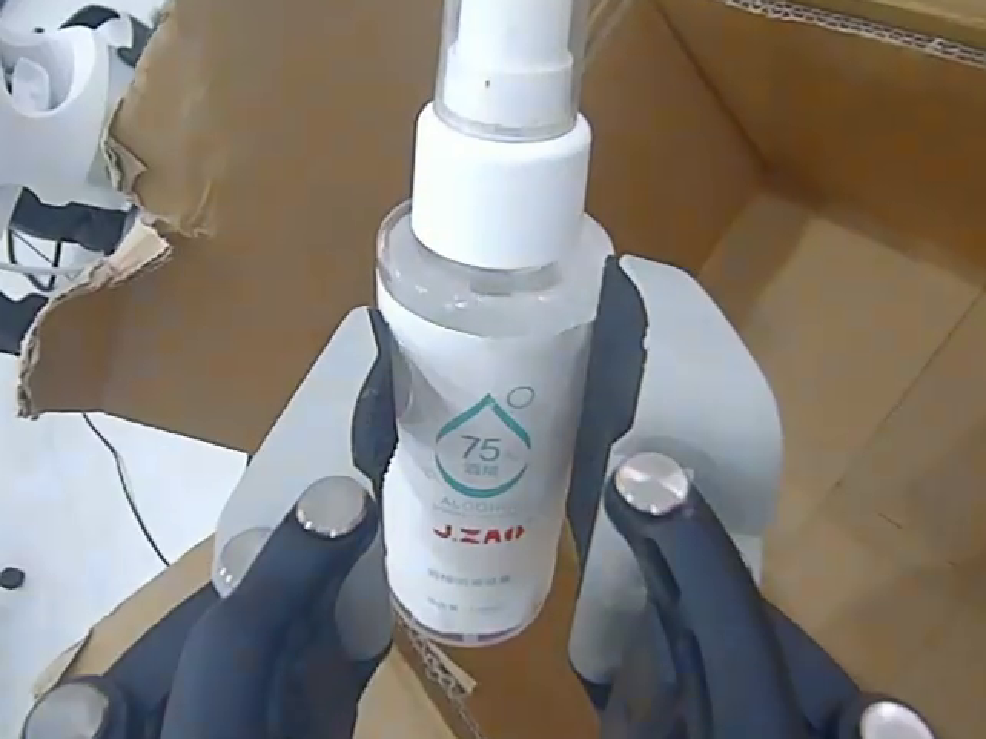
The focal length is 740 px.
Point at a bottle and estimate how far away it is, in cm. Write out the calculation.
Location: (490, 266)
Edge pixels: (378, 247), (600, 287)
Apparent span = sqrt((600 - 378)**2 + (287 - 247)**2) = 226 px
True span ~ 3.6 cm
Distance = focal length * true span / apparent span = 740 * 3.6 / 226 = 11.8 cm
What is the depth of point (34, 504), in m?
1.981
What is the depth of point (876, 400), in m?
0.313
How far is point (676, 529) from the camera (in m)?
0.081
